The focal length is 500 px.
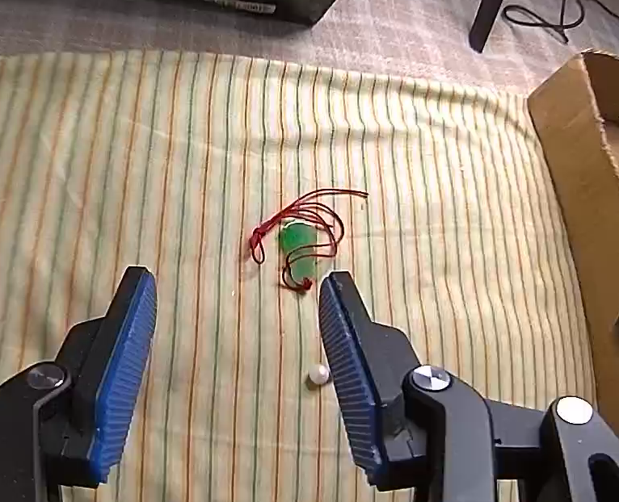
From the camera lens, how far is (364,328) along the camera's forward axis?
0.329ft

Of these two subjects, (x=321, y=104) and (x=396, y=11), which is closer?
(x=321, y=104)

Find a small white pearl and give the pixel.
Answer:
[317, 376]

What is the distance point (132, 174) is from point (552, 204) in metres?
0.27

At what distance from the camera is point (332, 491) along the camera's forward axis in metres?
0.21

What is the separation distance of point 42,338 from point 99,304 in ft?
0.09

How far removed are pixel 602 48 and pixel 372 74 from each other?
33.5cm

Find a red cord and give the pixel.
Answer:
(334, 227)

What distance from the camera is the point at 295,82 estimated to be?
0.27 metres

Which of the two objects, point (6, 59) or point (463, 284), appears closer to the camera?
point (6, 59)

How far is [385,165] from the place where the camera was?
272 mm

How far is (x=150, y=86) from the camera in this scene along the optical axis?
23.3 centimetres

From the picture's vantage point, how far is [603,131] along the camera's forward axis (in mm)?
261

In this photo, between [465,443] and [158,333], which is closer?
[465,443]

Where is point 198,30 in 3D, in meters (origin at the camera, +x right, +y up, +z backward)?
(-0.062, 0.126, -0.260)

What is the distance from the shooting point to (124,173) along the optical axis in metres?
0.22

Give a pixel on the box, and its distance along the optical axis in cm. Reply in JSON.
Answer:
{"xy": [580, 124], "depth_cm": 28.1}

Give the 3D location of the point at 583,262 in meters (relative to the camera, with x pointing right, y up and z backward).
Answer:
(0.180, -0.015, -0.293)

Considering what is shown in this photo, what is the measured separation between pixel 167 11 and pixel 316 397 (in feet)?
0.74

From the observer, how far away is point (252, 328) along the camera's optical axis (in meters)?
0.22
